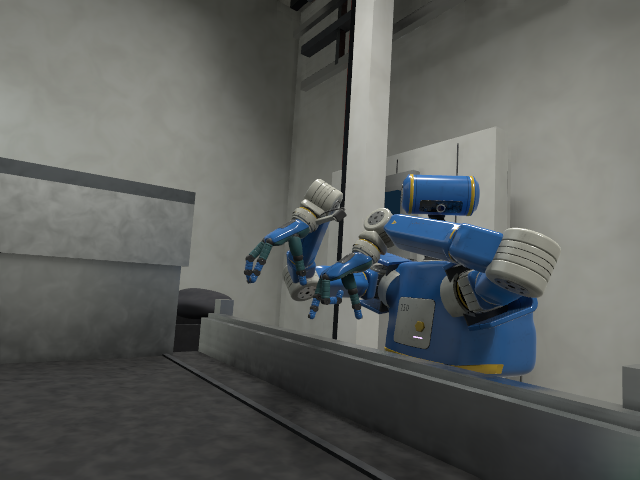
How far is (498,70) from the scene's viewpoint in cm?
348.2

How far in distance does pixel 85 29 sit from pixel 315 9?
2968mm

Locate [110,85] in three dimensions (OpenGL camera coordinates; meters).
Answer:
(-2.294, 1.692, -4.649)

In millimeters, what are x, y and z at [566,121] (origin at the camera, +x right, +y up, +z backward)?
(1741, 837, -2998)

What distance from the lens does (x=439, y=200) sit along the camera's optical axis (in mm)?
1177

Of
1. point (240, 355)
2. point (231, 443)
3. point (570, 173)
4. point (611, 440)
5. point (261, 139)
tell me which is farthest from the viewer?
point (261, 139)

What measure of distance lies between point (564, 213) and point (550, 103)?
0.831 meters

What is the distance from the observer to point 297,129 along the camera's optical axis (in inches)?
234.13

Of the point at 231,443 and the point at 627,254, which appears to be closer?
the point at 231,443

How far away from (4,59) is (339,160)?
11.527 ft

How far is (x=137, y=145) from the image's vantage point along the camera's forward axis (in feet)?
15.708

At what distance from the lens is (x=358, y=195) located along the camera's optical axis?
3247mm

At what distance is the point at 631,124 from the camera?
2.675 m

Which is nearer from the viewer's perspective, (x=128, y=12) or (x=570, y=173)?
(x=570, y=173)

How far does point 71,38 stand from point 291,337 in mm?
4696

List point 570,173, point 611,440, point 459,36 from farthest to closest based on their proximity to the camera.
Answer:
point 459,36, point 570,173, point 611,440

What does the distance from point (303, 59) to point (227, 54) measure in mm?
1111

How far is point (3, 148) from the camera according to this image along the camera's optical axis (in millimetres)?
4061

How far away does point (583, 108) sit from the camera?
9.568 feet

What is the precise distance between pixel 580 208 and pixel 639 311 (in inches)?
28.88

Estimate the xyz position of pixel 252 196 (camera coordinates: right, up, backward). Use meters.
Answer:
(-0.893, 0.576, -5.620)

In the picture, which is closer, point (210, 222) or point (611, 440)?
point (611, 440)

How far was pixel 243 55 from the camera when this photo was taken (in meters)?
5.637
